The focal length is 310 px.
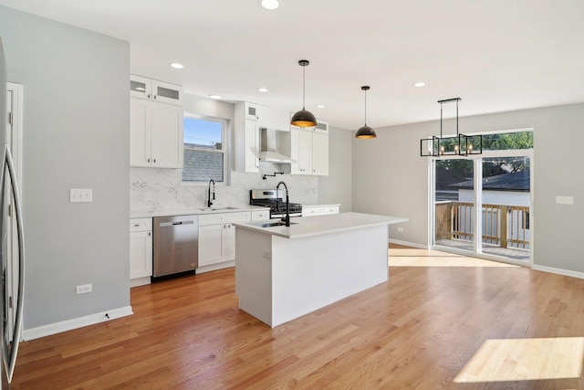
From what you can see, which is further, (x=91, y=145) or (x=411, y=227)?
(x=411, y=227)

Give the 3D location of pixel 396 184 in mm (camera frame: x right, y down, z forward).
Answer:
(2310, -222, 6957)

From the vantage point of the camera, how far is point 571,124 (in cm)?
480

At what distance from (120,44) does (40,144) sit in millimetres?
1200

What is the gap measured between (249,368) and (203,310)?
1208mm

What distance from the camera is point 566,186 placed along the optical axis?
484 centimetres

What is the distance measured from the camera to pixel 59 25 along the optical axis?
274 centimetres

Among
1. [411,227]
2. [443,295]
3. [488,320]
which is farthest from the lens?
[411,227]

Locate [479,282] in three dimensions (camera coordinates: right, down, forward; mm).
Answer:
(2584, 1207, 4336)

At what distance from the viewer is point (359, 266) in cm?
391

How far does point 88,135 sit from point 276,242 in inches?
78.7

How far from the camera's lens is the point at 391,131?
7016 millimetres

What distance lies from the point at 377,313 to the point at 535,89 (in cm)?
364

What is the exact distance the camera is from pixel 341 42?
2.97 metres

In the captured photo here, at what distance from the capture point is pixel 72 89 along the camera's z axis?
282cm

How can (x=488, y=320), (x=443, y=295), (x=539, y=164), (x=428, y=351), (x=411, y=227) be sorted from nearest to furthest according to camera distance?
(x=428, y=351) < (x=488, y=320) < (x=443, y=295) < (x=539, y=164) < (x=411, y=227)

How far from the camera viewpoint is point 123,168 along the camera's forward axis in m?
3.10

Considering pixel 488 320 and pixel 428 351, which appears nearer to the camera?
pixel 428 351

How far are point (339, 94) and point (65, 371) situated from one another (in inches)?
170

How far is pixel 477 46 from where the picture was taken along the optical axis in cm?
298

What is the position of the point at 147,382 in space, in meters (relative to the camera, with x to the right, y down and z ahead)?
(-0.97, 1.26, 2.11)

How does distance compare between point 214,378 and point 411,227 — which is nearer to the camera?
point 214,378

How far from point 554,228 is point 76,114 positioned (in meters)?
6.55
